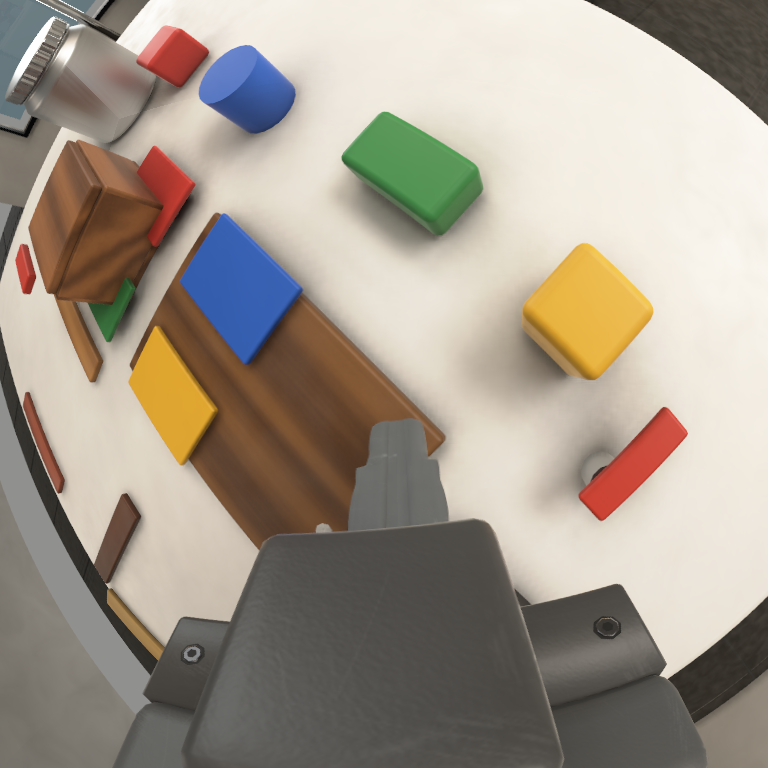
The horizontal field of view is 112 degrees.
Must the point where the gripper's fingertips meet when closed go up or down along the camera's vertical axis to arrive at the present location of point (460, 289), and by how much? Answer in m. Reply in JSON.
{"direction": "up", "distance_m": 0.073}

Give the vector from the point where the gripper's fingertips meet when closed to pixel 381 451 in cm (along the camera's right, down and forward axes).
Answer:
(-0.7, 0.1, -2.9)

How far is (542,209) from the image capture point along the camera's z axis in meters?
0.183

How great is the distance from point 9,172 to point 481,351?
10.971 feet

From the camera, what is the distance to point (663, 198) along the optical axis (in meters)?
0.158

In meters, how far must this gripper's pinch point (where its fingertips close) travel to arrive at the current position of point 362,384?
0.051

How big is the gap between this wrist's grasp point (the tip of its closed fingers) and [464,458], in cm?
5.6

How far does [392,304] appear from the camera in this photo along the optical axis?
0.702ft

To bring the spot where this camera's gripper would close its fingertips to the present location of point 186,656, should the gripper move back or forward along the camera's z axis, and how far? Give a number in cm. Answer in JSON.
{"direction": "back", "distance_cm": 11.8}

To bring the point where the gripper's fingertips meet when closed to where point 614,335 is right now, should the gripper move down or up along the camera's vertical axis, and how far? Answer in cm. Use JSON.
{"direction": "up", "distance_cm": 4.1}

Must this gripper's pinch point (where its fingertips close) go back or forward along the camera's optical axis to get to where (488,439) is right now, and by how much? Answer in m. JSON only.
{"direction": "forward", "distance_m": 0.033}

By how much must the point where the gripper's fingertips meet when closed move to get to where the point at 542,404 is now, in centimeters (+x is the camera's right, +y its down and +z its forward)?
(7.5, -1.3, 2.3)

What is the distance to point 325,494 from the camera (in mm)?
221

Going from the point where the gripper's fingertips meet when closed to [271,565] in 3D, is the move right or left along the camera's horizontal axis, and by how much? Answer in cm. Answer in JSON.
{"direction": "left", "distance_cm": 2.0}

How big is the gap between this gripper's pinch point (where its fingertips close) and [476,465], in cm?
6.0

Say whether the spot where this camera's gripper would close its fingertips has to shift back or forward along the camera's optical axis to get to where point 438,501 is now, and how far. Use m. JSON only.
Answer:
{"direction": "back", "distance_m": 0.063}

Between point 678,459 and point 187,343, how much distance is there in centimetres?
31.7

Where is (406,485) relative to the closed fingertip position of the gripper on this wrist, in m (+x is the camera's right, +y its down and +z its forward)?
(0.001, 0.007, -0.052)

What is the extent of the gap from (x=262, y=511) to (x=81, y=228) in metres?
0.242

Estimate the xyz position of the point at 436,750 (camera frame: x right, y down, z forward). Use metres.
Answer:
(0.004, 0.027, 0.020)
